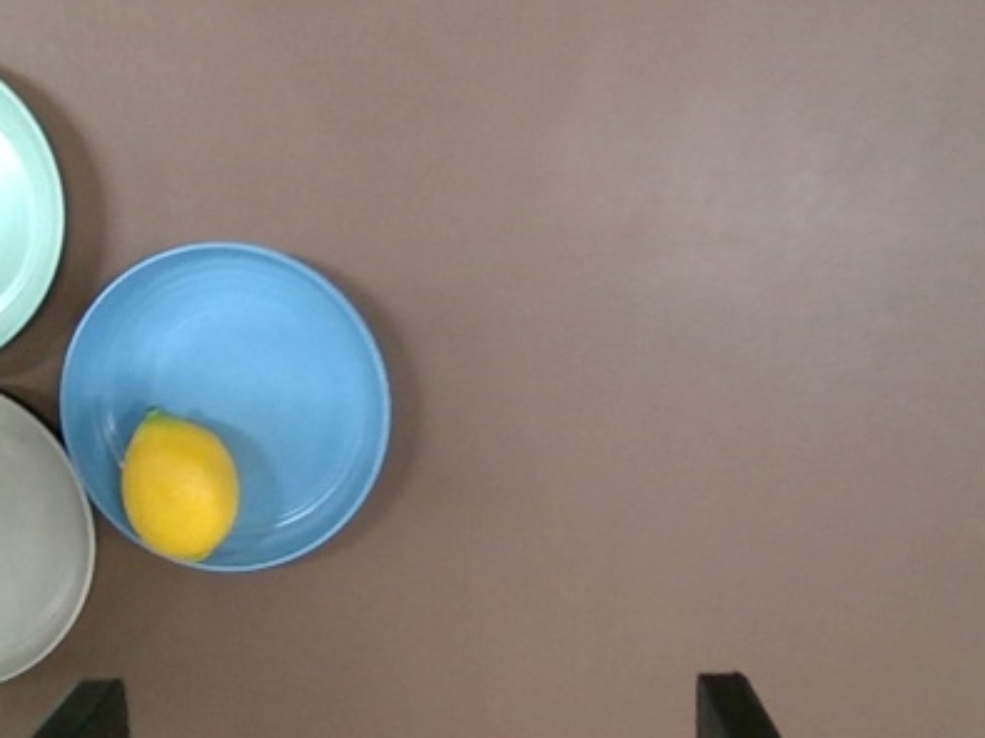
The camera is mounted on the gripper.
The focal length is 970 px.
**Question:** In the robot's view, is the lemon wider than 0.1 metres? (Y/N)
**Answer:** N

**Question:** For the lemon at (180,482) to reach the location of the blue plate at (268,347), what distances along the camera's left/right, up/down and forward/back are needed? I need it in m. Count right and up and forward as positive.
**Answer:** 0.038, 0.074, 0.048

